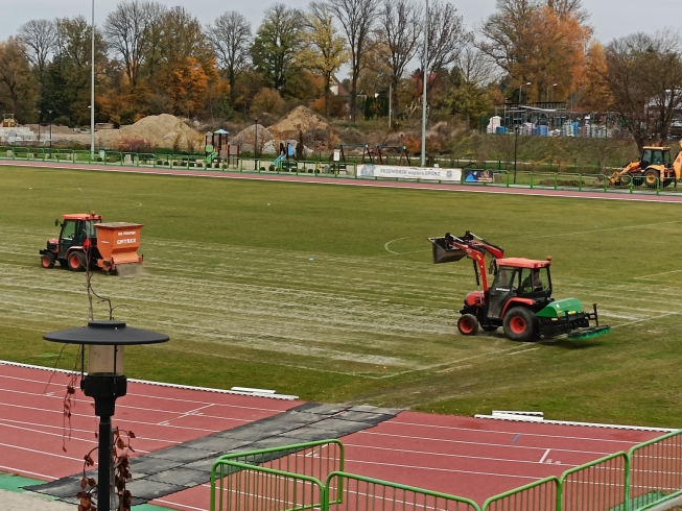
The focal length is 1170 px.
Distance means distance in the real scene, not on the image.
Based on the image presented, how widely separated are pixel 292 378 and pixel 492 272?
6.88 m

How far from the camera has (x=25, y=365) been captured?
2263 cm

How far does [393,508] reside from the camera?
12.7m

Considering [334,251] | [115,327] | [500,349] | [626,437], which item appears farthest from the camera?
[334,251]

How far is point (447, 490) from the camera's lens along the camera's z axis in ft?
49.6

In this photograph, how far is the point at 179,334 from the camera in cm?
2651

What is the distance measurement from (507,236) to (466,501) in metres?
35.5

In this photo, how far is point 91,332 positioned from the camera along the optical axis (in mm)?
9307

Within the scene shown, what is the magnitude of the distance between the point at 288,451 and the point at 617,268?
24.5 m

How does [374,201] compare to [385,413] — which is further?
[374,201]

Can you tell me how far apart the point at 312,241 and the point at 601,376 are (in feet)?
73.3

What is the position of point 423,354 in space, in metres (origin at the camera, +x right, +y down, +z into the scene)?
(1.75, 2.09, 24.75)

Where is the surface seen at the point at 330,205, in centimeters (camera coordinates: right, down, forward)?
(-53, -250, 5863)

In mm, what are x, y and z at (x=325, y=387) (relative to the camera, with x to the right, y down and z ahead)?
(-291, 2448, 21593)

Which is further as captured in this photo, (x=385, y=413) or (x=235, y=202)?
(x=235, y=202)

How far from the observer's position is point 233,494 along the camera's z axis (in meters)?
14.0

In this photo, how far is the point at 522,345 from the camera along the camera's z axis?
25.7 meters

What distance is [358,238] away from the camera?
4509cm

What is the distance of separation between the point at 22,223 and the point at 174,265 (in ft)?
46.3

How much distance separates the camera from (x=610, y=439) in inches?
708

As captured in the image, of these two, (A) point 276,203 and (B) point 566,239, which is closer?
(B) point 566,239

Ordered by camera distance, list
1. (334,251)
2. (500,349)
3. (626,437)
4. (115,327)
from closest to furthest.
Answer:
(115,327), (626,437), (500,349), (334,251)

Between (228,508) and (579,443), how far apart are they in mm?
6442
